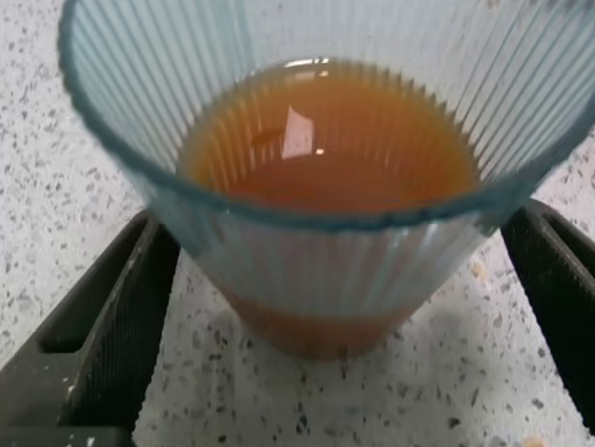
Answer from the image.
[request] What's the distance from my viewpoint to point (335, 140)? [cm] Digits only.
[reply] 12.8
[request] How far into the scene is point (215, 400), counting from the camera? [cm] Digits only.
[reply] 13.9
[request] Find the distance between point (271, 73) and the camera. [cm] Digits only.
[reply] 12.2
